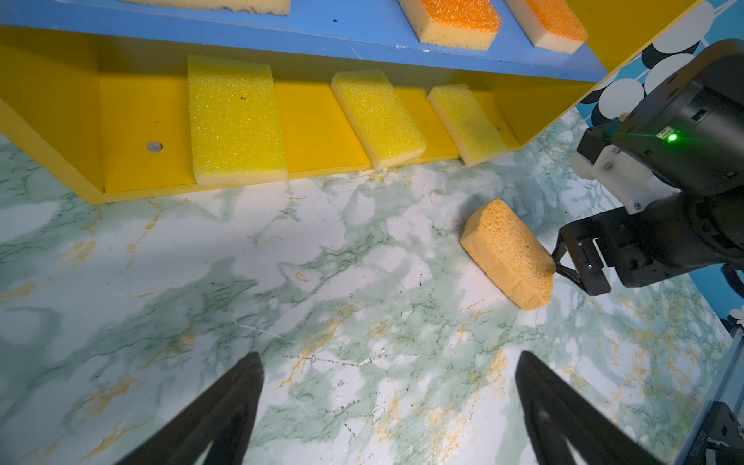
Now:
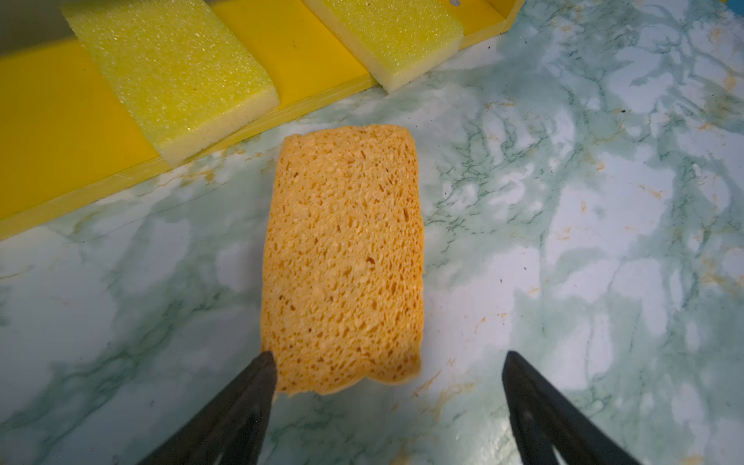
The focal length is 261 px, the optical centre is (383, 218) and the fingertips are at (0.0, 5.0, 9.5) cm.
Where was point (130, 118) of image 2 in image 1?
[355, 140]
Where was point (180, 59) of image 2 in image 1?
[391, 123]
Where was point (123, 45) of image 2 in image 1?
[368, 107]
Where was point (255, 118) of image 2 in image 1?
[409, 159]
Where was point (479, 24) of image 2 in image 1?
[510, 145]
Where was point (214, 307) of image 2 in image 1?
[387, 243]
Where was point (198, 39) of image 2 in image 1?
[398, 115]
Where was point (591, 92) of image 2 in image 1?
[553, 197]
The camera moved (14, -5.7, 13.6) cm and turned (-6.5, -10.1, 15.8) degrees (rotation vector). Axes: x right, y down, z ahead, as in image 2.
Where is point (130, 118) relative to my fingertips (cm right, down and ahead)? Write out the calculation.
In image 1: (355, 140)
Lens distortion: small
With the camera's turn undone = (355, 140) rotated by (6.5, 10.1, -15.8) degrees = (375, 113)
Disparity in x = 375 - 130 = 245 px
Pixels from centre = 375 - 383 = -8 px
Depth = (focal length · move right - pixels from centre · move ahead) / disparity = (261 · 14 - (-8) · 13.6) / 245 = (3654 - (-108.8)) / 245 = 3762.8 / 245 = 15.4 cm
Right of the camera ≈ -15.1 cm
Down from the camera ≈ -5.5 cm
From the fingertips = (right, down, depth) - fingertips = (-15.1, -5.5, 15.4) - (0.0, 5.0, 9.5) = (-15.1, -10.5, 5.9) cm
Would the fingertips close on that exact spot? no
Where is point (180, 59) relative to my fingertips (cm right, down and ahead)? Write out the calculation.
In image 1: (391, 123)
Lens distortion: small
With the camera's turn undone = (391, 123) rotated by (6.5, 10.1, -15.8) degrees = (406, 82)
Disparity in x = 406 - 180 = 226 px
Pixels from centre = 406 - 383 = 23 px
Depth = (focal length · move right - pixels from centre · move ahead) / disparity = (261 · 14 - 23 · 13.6) / 226 = (3654 - 312.8) / 226 = 3341.2 / 226 = 14.8 cm
Right of the camera ≈ -11.7 cm
Down from the camera ≈ -8.5 cm
From the fingertips = (right, down, depth) - fingertips = (-11.7, -8.5, 14.8) - (0.0, 5.0, 9.5) = (-11.7, -13.5, 5.3) cm
Would the fingertips close on that exact spot? no
